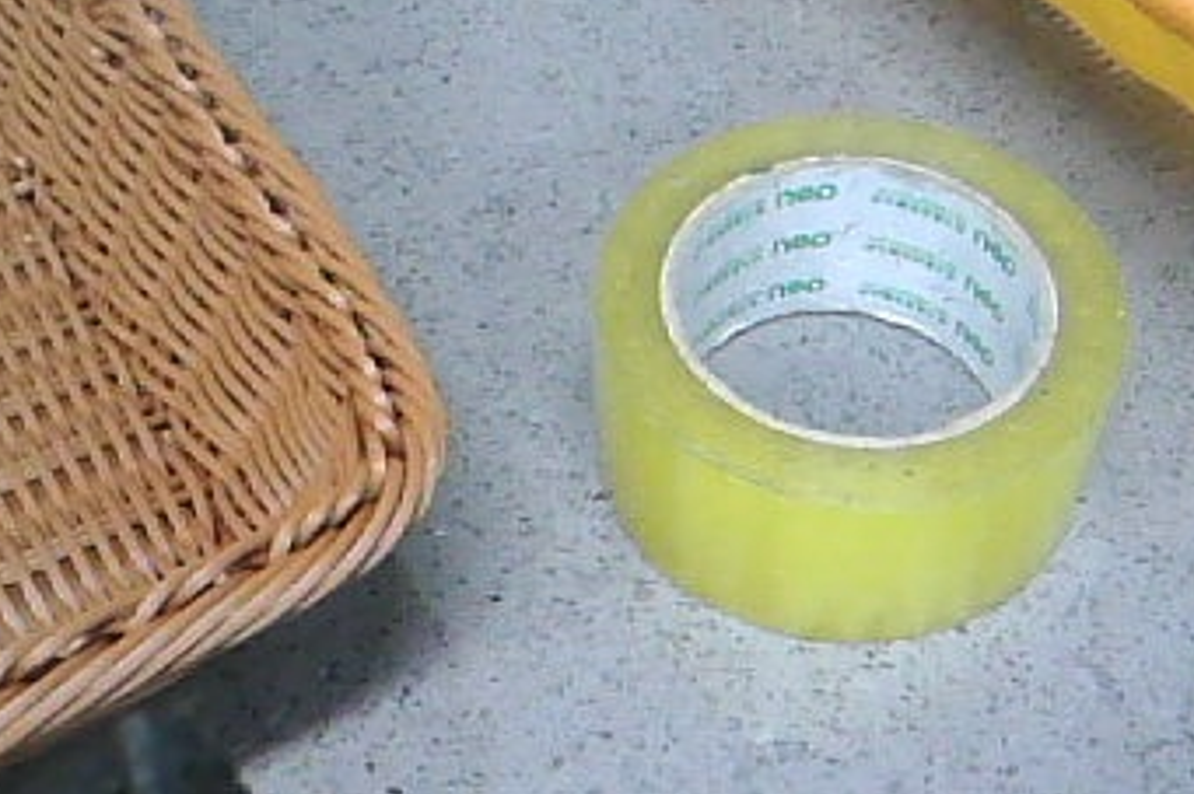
the yellow-green tape roll span across: 4.0 inches
depth reading for the yellow-green tape roll: 12.9 inches
depth of the brown wicker basket at [50, 393]: 14.3 inches
